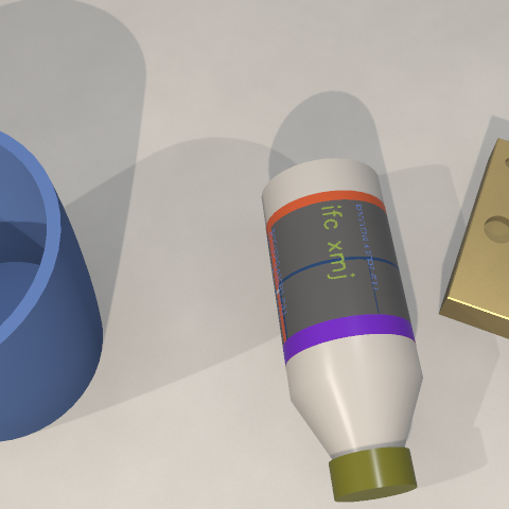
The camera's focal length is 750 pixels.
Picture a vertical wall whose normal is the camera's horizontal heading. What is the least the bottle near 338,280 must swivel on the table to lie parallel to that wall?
about 83°
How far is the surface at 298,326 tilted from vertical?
about 40°
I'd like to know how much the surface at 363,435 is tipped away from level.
about 28°
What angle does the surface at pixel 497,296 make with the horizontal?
about 0°
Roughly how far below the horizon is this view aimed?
about 64°
